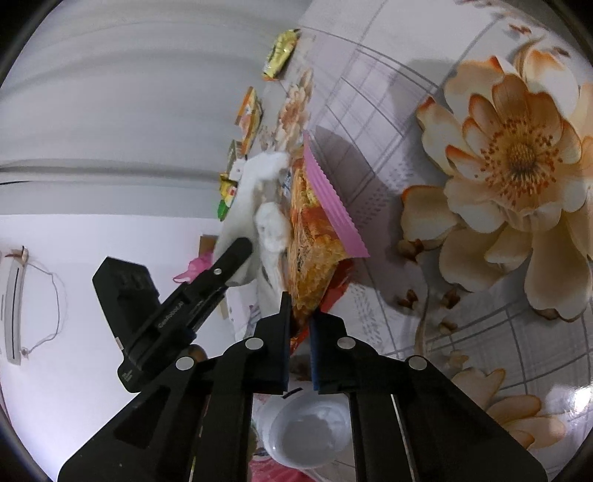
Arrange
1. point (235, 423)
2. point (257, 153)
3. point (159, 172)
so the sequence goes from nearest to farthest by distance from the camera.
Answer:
point (235, 423), point (257, 153), point (159, 172)

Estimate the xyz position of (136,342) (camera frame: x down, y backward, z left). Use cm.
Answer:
(6.8, -11.6, 11.6)

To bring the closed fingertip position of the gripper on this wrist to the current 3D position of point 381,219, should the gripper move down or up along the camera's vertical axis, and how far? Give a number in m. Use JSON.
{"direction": "up", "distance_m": 0.049}

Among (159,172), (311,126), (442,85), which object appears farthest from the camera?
(159,172)

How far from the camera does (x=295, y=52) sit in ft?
0.75

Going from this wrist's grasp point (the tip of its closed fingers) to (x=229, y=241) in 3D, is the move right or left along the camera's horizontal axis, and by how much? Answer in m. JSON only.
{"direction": "left", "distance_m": 0.064}

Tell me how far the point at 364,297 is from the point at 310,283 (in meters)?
0.04

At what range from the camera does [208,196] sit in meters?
1.26

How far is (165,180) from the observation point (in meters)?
1.08

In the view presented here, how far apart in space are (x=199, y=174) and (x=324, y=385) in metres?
1.28

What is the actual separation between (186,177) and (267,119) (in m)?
1.02

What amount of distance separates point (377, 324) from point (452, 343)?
0.142 ft

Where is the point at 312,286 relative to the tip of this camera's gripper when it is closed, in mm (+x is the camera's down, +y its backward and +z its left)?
(-19, 35, -3)

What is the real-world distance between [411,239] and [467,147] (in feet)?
0.15

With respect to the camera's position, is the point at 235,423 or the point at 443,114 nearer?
the point at 235,423

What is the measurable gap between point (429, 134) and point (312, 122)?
0.12 m

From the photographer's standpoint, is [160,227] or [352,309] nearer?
[352,309]

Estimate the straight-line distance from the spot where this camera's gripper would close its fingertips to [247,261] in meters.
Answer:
0.08

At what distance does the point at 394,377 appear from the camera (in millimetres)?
61

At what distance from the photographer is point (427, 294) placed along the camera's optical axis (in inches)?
3.21

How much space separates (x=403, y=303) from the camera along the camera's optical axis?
93 millimetres

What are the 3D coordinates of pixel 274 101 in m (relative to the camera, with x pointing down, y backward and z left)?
(-0.210, -0.286, 0.043)

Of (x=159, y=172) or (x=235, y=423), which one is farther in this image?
(x=159, y=172)

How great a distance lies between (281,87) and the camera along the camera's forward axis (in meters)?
0.26

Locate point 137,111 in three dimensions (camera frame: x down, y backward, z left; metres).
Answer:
(-0.593, -0.684, 0.741)

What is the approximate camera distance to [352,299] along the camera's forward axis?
0.412ft

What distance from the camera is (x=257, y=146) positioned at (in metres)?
0.34
